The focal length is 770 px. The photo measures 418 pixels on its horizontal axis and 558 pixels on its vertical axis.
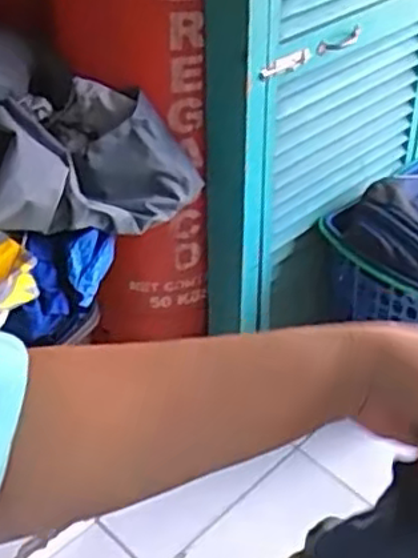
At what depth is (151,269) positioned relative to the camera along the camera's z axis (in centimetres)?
155.1

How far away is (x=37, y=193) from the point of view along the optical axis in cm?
116.1

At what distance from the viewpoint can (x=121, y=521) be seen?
5.011ft

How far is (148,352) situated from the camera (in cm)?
43.2

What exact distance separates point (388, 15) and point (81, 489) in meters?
1.26

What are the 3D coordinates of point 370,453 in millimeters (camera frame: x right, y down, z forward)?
(335, 359, 1617)

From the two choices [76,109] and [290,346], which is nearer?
[290,346]

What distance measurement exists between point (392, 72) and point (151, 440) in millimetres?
1279

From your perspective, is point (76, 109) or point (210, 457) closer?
point (210, 457)

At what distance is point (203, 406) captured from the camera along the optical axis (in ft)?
1.44

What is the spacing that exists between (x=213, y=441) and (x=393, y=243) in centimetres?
106.8

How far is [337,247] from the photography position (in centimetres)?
148.9

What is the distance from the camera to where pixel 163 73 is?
130.9 cm

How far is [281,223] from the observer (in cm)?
149.6

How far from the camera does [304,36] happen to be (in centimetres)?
126.6

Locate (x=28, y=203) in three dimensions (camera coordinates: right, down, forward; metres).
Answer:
(-0.268, -0.114, 1.161)

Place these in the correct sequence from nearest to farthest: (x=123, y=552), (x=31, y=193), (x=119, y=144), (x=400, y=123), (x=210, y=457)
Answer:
(x=210, y=457)
(x=31, y=193)
(x=119, y=144)
(x=123, y=552)
(x=400, y=123)

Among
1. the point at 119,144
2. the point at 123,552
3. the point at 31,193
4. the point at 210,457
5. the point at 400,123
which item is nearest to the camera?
the point at 210,457

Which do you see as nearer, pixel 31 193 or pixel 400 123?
pixel 31 193

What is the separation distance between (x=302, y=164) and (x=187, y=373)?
1.09 metres

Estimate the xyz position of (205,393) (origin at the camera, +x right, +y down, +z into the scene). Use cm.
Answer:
(-0.1, 6.3, 43.9)

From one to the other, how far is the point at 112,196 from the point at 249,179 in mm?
249

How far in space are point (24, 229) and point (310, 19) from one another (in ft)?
1.93
